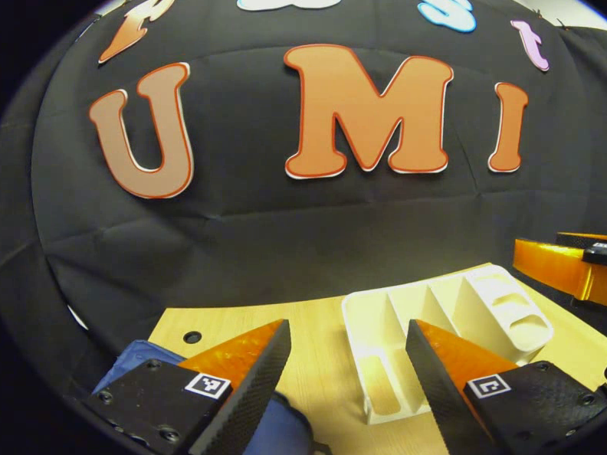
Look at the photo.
| Distance (pixel (375, 179), the wooden table at (322, 374)) | 50.4 centimeters |
| spatial distance pixel (456, 304) to pixel (502, 260) | 41.8 centimeters |
| pixel (375, 179) depth estimate | 51.4 centimeters |
| the wooden table at (322, 374) observed depth | 44.0 centimeters |
| estimated depth of pixel (420, 240) | 59.8 centimeters |
